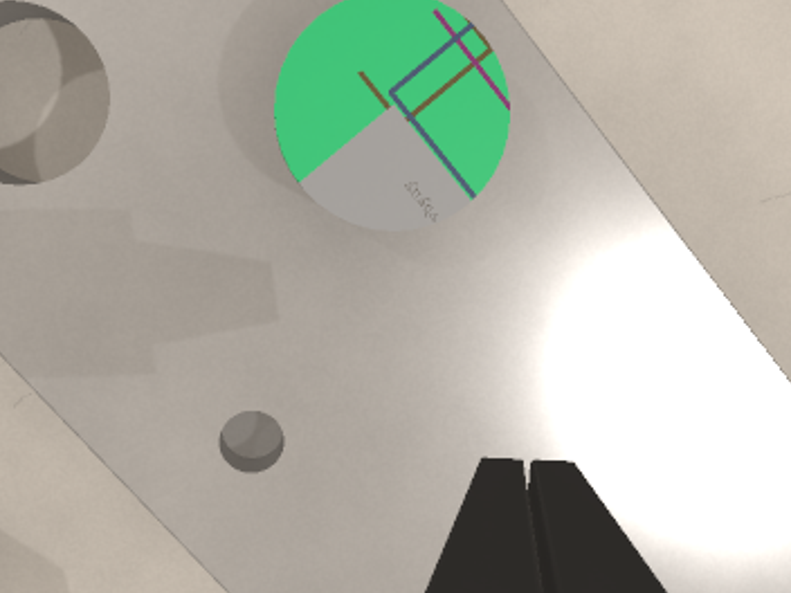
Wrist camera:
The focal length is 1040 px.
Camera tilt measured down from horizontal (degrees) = 80
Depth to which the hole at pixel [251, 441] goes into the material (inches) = 0.4
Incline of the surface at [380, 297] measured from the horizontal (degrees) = 0
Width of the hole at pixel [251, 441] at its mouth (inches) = 0.4
